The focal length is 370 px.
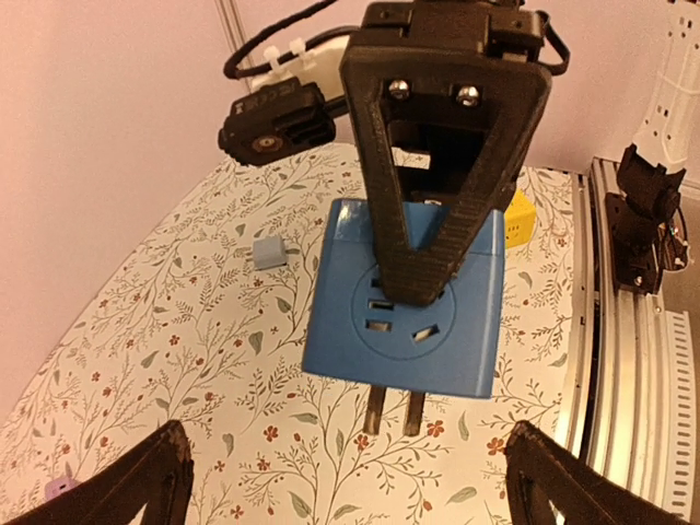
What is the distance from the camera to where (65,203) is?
473 mm

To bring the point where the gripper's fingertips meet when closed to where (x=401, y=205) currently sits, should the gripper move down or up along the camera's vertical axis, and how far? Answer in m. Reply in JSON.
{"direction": "up", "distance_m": 0.068}

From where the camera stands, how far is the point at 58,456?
0.348 meters

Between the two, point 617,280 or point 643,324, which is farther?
point 617,280

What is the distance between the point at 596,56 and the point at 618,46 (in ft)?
0.145

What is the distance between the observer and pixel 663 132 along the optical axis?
0.293 m

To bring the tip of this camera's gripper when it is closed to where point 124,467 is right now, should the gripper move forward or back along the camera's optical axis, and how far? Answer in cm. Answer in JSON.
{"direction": "back", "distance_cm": 2.8}

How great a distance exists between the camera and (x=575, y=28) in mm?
440

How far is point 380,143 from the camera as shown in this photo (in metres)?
0.108

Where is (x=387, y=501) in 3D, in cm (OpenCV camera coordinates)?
(3.8, 22.5, 29.1)

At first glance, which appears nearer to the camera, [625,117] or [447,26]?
[447,26]

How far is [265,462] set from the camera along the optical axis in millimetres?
335

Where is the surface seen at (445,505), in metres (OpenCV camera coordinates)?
(0.090, 0.226, 0.278)

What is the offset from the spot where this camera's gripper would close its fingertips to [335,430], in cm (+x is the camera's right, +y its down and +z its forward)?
(-1.2, 12.3, 25.7)

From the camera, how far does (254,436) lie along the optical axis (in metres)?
0.355

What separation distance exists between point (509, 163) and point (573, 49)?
1.913 ft

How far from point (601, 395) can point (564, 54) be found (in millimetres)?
339

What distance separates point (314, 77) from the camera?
15.8 centimetres

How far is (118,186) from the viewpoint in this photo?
1.845ft

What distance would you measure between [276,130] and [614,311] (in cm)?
43.4

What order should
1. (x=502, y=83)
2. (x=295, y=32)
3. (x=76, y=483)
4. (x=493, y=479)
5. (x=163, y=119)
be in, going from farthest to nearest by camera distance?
(x=295, y=32)
(x=163, y=119)
(x=76, y=483)
(x=493, y=479)
(x=502, y=83)

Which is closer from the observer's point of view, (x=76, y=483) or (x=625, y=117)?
(x=76, y=483)

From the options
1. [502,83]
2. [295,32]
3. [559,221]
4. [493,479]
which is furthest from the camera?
[295,32]

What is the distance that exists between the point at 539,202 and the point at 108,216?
71.5 centimetres

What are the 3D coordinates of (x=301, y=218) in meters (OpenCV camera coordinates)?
(-0.073, -0.061, 0.591)

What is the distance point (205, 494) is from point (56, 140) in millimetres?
533

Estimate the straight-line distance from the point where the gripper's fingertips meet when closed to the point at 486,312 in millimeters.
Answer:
55
